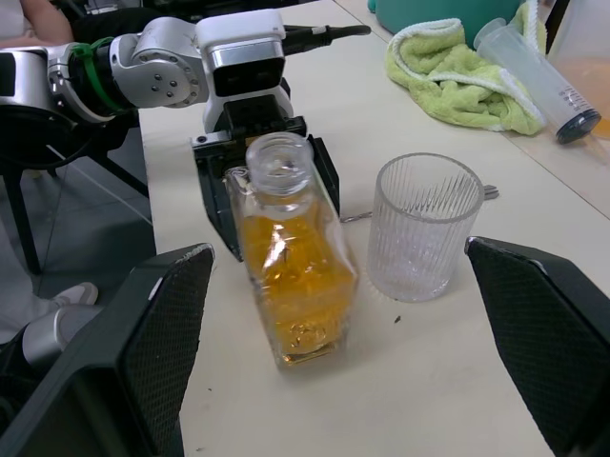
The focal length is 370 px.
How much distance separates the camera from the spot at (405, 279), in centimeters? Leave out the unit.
27.4
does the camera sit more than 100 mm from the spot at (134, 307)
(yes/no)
no
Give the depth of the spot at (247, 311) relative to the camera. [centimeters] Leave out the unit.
28.5
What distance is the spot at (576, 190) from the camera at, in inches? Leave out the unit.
14.3
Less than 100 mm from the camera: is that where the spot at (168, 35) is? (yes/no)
no
